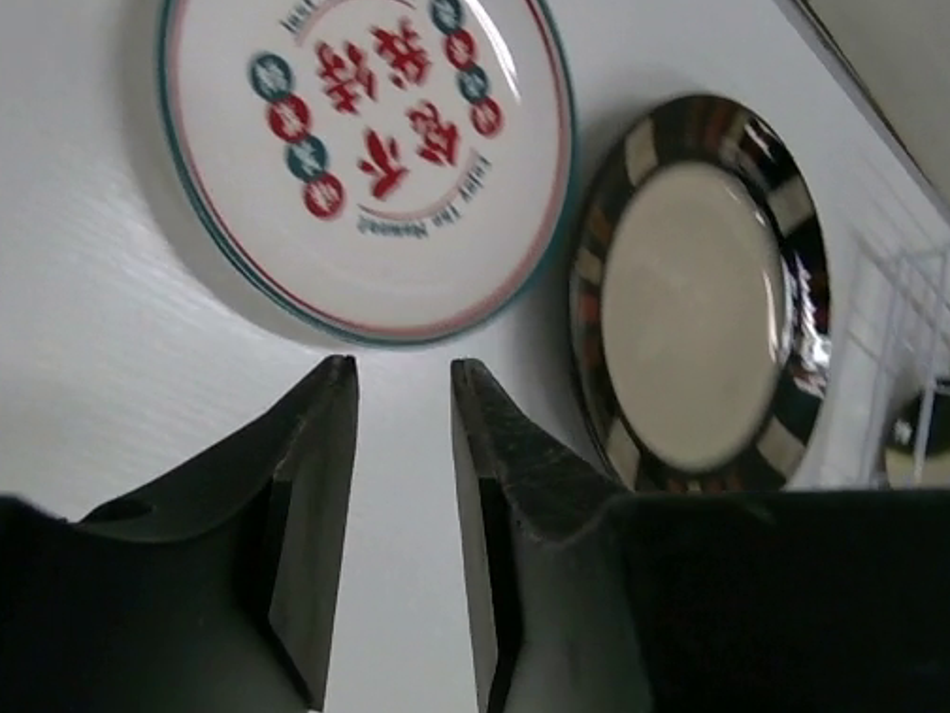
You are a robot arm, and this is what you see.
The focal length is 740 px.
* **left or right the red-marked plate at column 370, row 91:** left
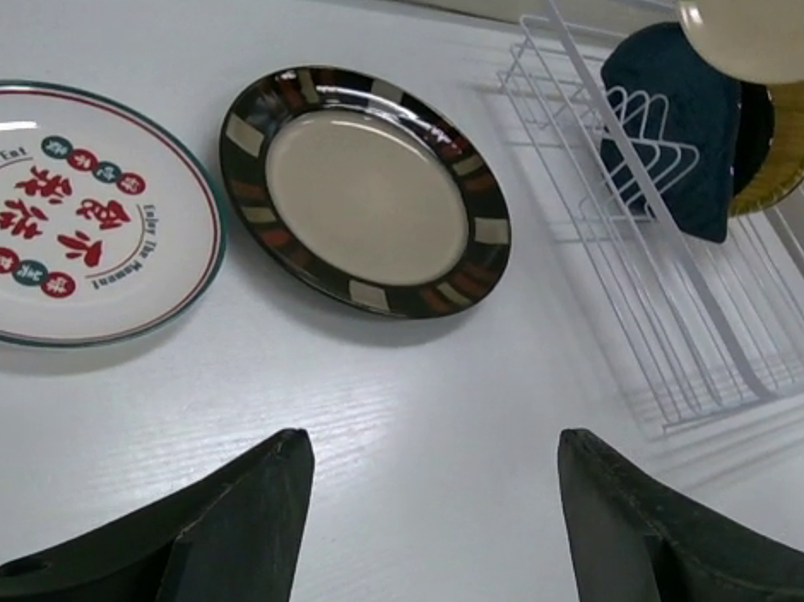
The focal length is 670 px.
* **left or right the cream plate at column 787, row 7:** right
